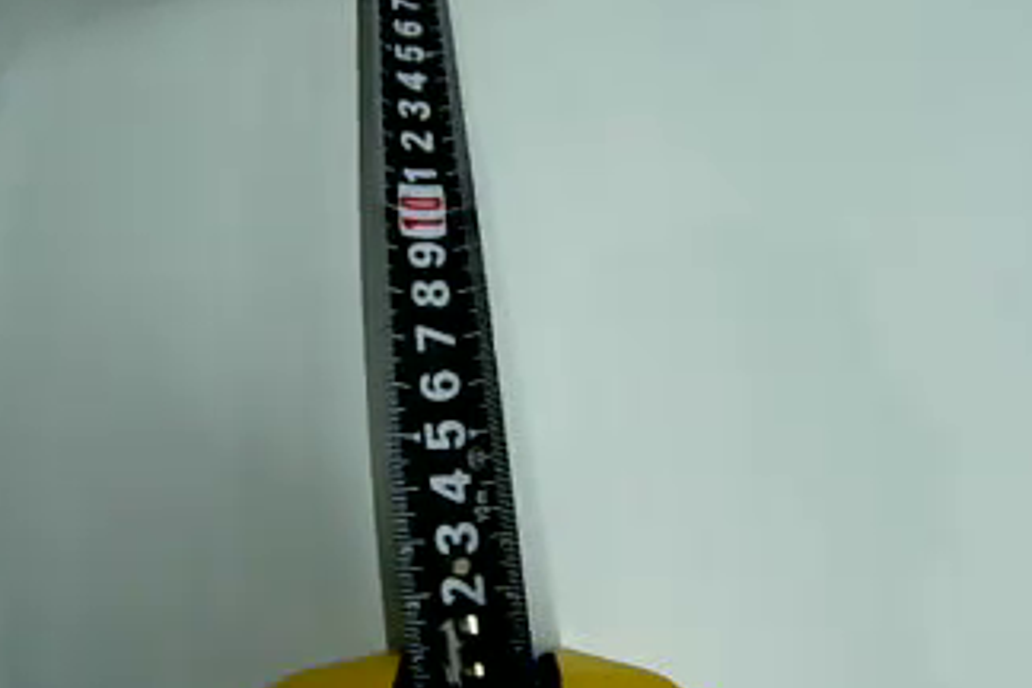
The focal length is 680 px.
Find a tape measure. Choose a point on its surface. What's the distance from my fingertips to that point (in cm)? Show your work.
Where the fingertips would meet: at (493, 625), depth ≈ 12.5 cm
Tape measure: at (437, 402), depth ≈ 12.2 cm
Forward = object depth − fingertip depth = 12.2 − 12.5 = -0.3 cm
Right of the fingertips ≈ -1.0 cm
Down from the fingertips ≈ -4.6 cm
Distance = √(forward² + right² + down²) = √((-0.3)² + (-1.0)² + (-4.6)²) = 4.7 cm
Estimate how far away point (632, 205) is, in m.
0.15
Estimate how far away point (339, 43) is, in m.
0.17
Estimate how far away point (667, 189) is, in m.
0.16
